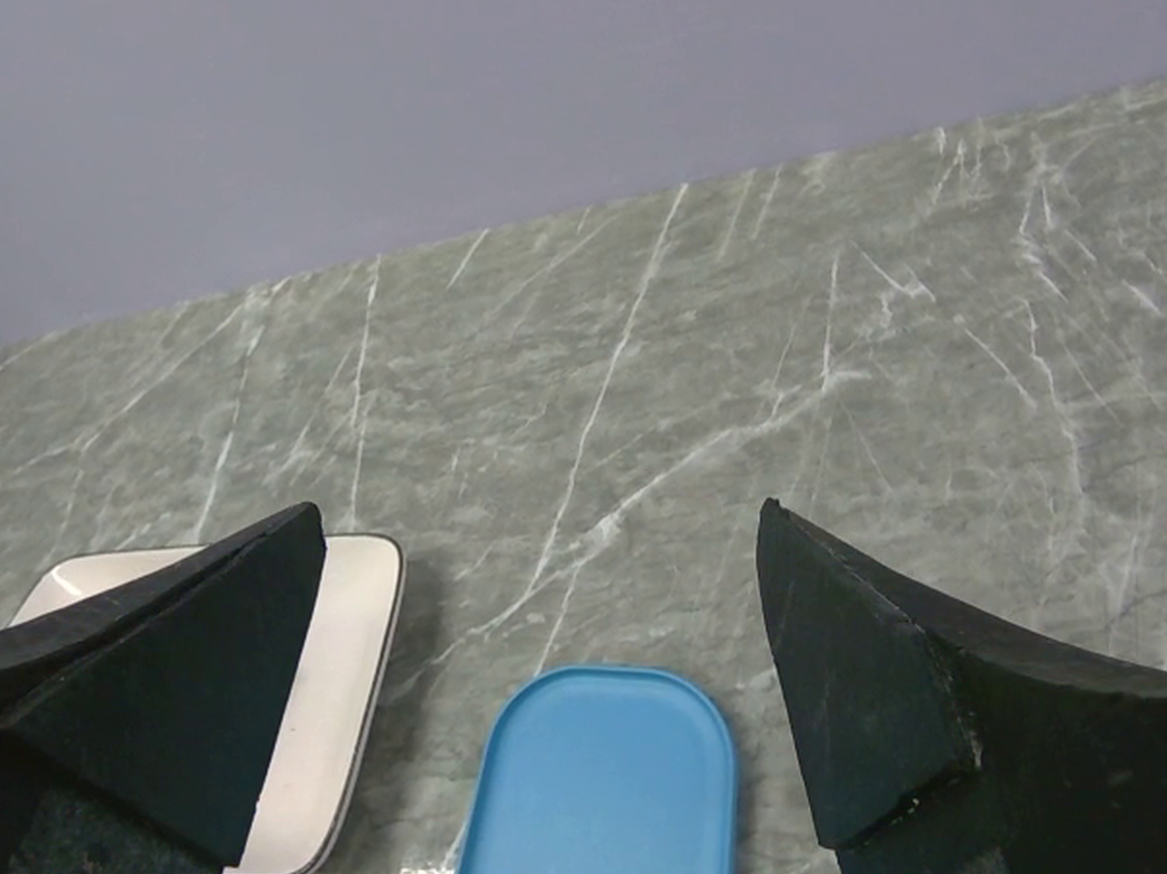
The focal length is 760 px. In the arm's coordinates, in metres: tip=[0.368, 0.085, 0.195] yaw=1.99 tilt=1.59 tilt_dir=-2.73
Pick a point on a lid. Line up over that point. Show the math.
Lid: at (596, 785)
Spot straight below the gripper: (716, 783)
Offset right in the picture ≈ -0.046 m
Offset up in the picture ≈ 0.004 m
Picture right, in the arm's axes = (cos(yaw), sin(yaw)) = (cos(1.99), sin(1.99)) = (-0.407, 0.913)
Picture up, in the arm's axes = (-sin(yaw), cos(yaw)) = (-0.913, -0.407)
Move = offset right * picture right + offset up * picture up = -0.046 * (-0.407, 0.913) + 0.004 * (-0.913, -0.407) = (0.015, -0.044) m
Target = tip + move = (0.368, 0.085) + (0.015, -0.044) = (0.383, 0.041) m
Length of the move = sqrt(0.015^2 + (-0.044)^2) = 0.046 m
Lined up to begin with (within 0.02 m)? 0.046 >= 0.02, so no
